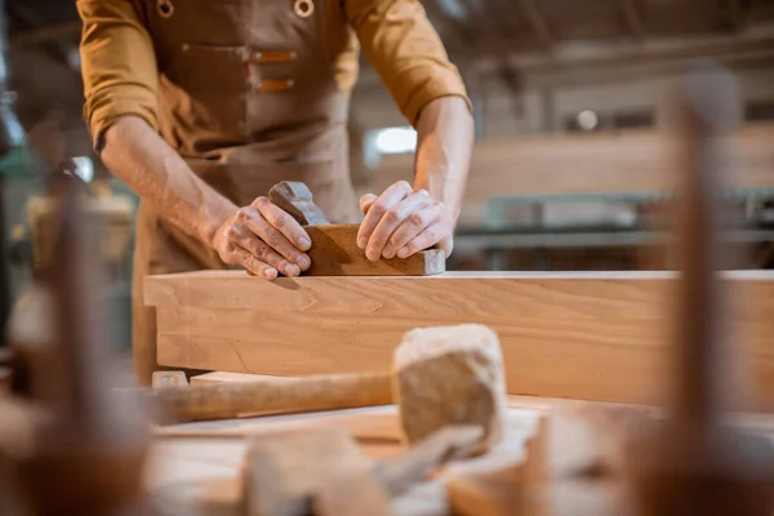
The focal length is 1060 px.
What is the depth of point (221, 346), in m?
1.28
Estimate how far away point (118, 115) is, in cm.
147.7
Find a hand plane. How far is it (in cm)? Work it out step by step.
Position in the image: (345, 241)
Edge pixels: (268, 198), (440, 272)
Span in pixels = sqrt((440 - 268)^2 + (272 - 198)^2) = 187 px
True span ≈ 22.0 cm
Depth = focal length * true span / span in pixels = 1060 * 22.0 / 187 = 124.7 cm
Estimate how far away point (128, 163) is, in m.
1.48
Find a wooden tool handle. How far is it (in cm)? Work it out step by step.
Position in the image: (271, 396)
Edge pixels: (155, 406), (390, 388)
Span in pixels = sqrt((390 - 155)^2 + (406 - 388)^2) = 236 px
True span ≈ 21.8 cm
Depth = focal length * true span / span in pixels = 1060 * 21.8 / 236 = 97.9 cm
